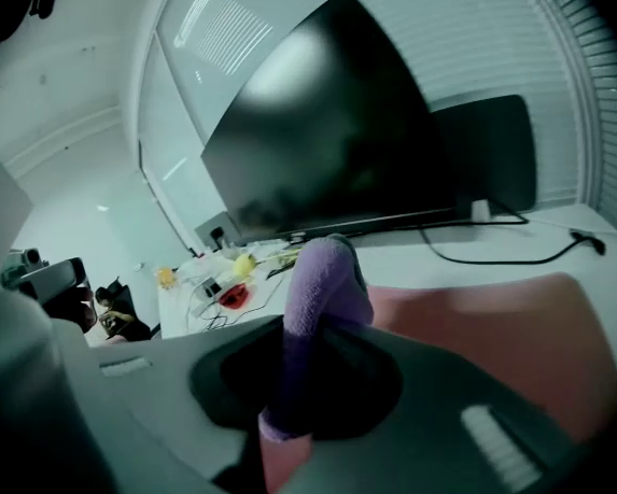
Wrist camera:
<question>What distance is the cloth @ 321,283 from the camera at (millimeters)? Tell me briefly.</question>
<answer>94 millimetres from the camera.</answer>
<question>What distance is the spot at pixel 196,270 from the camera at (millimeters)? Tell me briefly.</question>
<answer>Roughly 824 millimetres from the viewpoint.</answer>
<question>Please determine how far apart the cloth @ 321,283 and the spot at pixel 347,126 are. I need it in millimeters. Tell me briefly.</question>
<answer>Roughly 241 millimetres.</answer>
